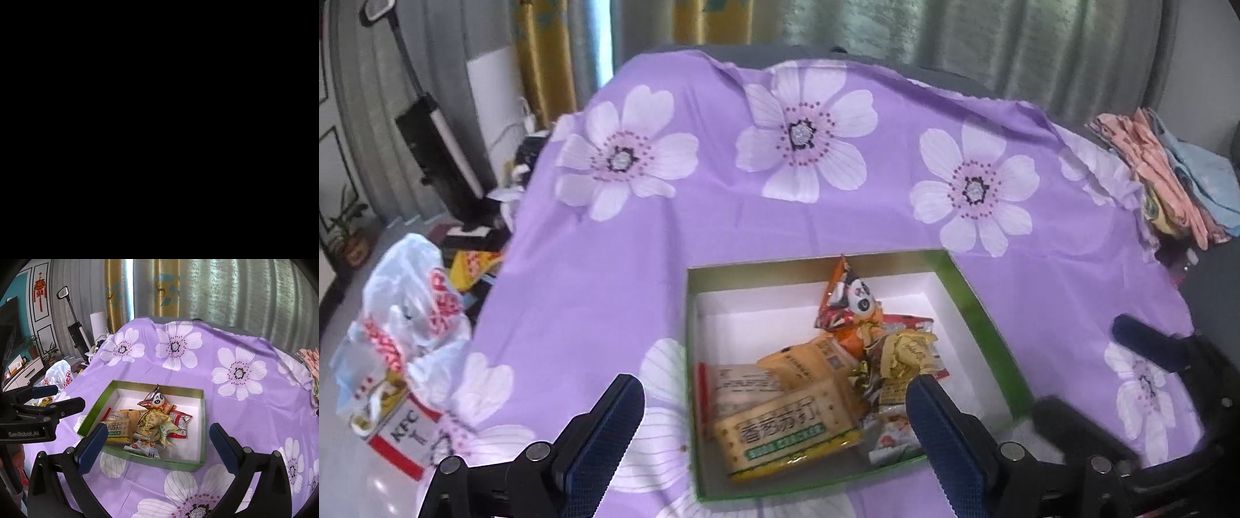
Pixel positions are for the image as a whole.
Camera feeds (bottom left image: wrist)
Quick one: depth of the purple flowered cloth at pixel x=229, y=398 in inches? A rough figure will do. Digits only.

15

Quick one: depth of the panda-print packet at pixel x=157, y=401 in inches? A rough figure will do. Digits only.

12

Quick one: depth of the point at x=226, y=331 in inches? A rough figure will do. Digits only.

15

Quick one: depth of the point at x=202, y=460 in inches? A rough figure will do. Digits only.

7

Quick one: depth of the point at x=69, y=324 in inches? A rough figure will do. Digits only.

49

